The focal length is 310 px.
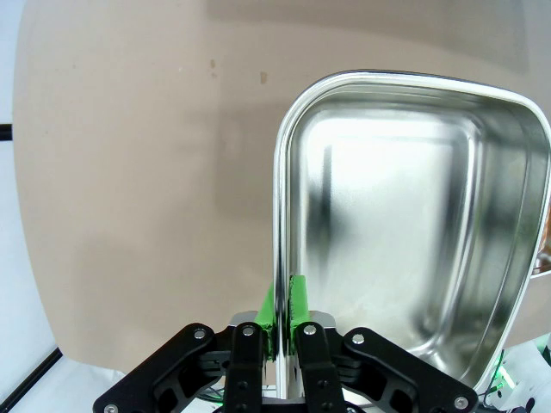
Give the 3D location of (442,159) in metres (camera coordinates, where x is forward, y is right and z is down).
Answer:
(0.208, 0.125, -0.038)

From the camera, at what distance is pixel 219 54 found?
31.2cm

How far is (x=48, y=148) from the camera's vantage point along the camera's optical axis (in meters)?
0.34

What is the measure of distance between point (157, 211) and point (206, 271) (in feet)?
0.31

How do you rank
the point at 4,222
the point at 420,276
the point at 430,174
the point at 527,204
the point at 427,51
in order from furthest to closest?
the point at 4,222, the point at 427,51, the point at 420,276, the point at 430,174, the point at 527,204

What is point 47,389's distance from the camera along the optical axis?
994 mm

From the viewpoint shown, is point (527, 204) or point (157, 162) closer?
point (527, 204)

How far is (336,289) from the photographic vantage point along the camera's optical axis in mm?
232

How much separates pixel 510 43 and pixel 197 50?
41.3 cm

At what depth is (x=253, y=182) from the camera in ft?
1.13

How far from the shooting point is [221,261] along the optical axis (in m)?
0.36

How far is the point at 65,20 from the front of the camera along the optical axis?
0.30 m

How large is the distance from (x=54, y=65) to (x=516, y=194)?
517 mm

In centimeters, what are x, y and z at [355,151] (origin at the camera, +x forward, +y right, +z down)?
(20.6, 5.5, -4.0)

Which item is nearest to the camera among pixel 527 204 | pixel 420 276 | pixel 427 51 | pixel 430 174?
pixel 527 204

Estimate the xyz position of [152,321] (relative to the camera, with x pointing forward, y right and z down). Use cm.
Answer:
(38.7, -16.8, 15.1)

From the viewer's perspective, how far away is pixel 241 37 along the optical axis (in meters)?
0.31

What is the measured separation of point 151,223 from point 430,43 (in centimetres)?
40.0

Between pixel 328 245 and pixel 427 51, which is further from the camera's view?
pixel 427 51

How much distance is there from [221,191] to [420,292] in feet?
0.76

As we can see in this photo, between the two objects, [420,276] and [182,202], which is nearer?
[420,276]

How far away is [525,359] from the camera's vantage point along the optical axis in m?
0.51

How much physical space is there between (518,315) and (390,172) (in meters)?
0.42
